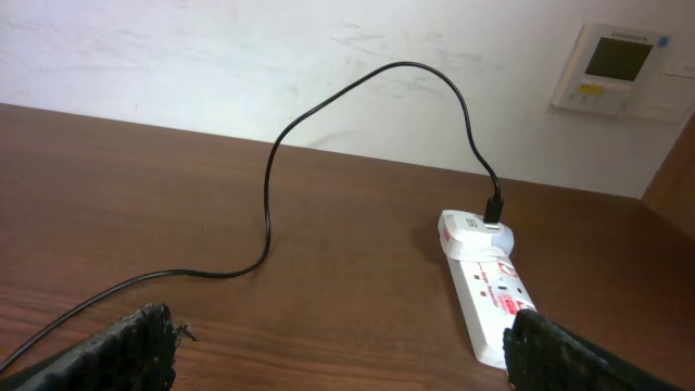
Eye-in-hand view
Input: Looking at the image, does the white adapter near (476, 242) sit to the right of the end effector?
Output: Yes.
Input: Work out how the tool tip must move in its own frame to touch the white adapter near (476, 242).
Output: Right: 132 mm / down: 122 mm / forward: 234 mm.
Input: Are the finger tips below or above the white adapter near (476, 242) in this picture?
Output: Below.
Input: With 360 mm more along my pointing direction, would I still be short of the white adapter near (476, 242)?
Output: No.
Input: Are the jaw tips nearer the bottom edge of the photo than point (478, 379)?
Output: No.
